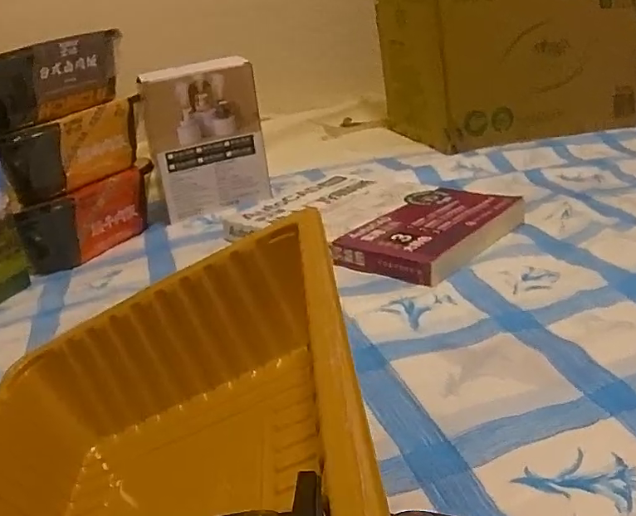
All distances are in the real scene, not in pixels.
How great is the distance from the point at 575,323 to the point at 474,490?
18.0 cm

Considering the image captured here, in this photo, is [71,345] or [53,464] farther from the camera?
[71,345]

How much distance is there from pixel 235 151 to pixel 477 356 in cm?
44.9

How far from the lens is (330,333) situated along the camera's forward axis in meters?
0.16

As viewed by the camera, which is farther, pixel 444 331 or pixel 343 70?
pixel 343 70

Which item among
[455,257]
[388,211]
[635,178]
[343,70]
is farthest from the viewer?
[343,70]

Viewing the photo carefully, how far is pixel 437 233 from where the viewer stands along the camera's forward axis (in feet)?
1.76

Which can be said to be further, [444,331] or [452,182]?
[452,182]

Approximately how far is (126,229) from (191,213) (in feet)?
0.26

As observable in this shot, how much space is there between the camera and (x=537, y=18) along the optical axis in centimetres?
86.8

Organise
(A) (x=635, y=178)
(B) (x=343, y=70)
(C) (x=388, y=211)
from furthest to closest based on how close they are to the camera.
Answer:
1. (B) (x=343, y=70)
2. (A) (x=635, y=178)
3. (C) (x=388, y=211)

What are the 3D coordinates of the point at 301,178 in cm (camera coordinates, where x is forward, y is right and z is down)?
(85.8, -2.2, -11.0)

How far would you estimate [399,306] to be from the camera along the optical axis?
0.46 metres

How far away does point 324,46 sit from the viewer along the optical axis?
4.278ft

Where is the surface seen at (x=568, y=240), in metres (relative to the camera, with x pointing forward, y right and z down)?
(0.543, 0.230, -0.021)

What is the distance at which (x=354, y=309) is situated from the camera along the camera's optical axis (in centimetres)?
45.9

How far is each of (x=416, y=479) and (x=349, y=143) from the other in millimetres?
816

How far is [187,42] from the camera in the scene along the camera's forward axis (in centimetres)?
122.8

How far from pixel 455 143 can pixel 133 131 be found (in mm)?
469

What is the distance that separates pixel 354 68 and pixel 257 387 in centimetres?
116.1

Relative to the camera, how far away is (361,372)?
1.237 feet

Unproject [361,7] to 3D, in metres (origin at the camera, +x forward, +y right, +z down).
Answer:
(1.295, 0.092, -0.559)

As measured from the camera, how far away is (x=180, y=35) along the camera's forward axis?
1218mm
